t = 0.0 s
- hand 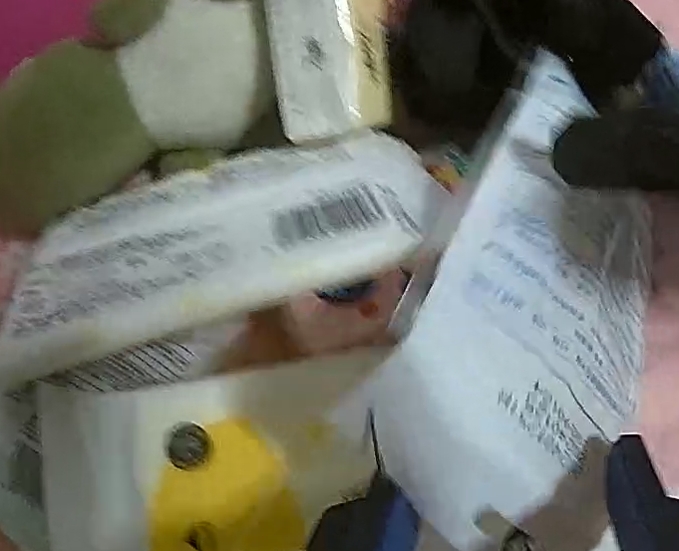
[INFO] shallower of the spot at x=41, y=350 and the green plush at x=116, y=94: The spot at x=41, y=350
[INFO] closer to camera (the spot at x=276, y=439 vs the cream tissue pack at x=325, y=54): The spot at x=276, y=439
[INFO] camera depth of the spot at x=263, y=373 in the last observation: 13.7 centimeters
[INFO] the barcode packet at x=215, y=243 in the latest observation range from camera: 13.8 centimeters
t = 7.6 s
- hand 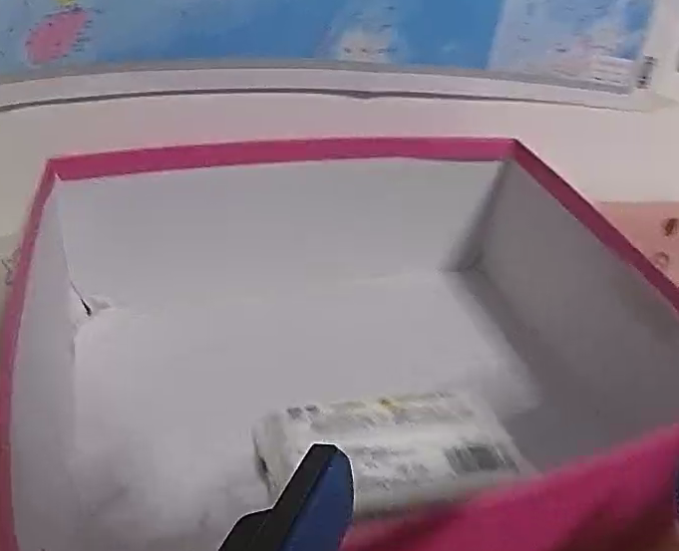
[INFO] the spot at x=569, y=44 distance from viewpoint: 37.8 centimeters
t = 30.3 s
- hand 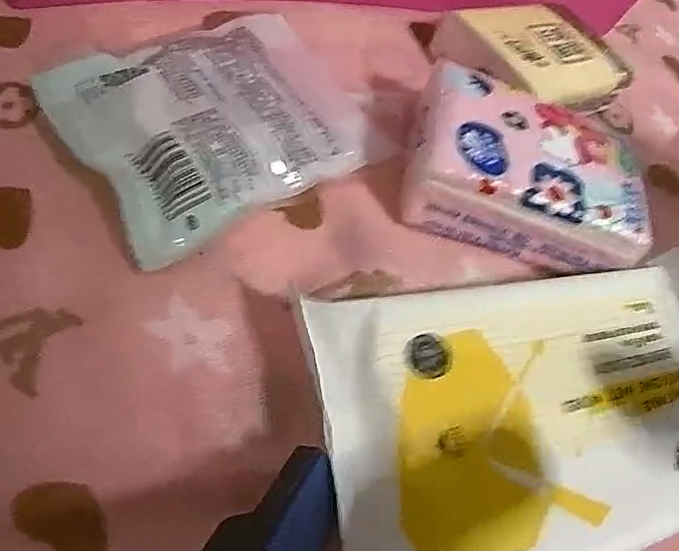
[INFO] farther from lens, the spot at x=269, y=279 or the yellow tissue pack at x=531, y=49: The yellow tissue pack at x=531, y=49
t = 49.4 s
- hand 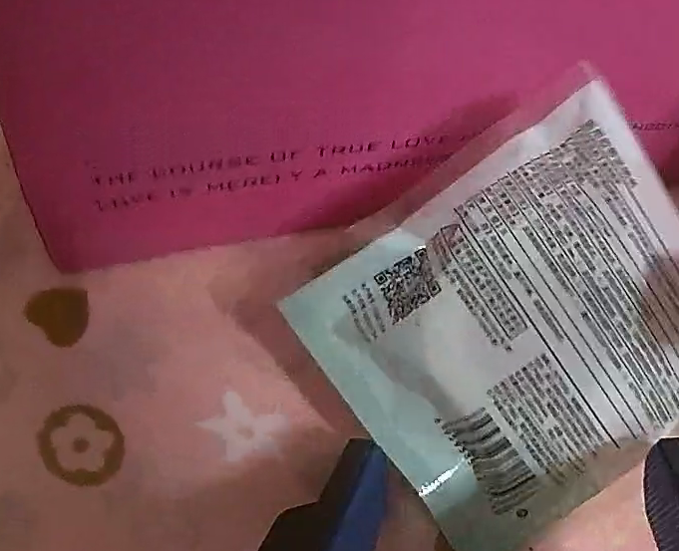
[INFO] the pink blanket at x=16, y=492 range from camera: 11.7 centimeters
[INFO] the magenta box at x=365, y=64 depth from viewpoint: 12.4 centimeters
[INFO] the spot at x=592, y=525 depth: 11.8 centimeters
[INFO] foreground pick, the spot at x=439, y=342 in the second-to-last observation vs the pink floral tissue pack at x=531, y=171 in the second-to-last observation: The spot at x=439, y=342 in the second-to-last observation
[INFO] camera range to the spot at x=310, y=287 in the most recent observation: 13.3 centimeters
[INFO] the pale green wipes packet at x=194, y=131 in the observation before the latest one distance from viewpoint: 15.1 centimeters
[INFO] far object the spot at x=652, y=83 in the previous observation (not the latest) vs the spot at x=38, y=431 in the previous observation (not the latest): The spot at x=652, y=83 in the previous observation (not the latest)
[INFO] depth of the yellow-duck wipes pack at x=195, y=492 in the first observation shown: 12.1 centimeters
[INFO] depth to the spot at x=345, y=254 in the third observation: 15.4 centimeters
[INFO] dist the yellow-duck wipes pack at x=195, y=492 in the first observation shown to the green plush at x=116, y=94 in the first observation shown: 11.0 centimeters
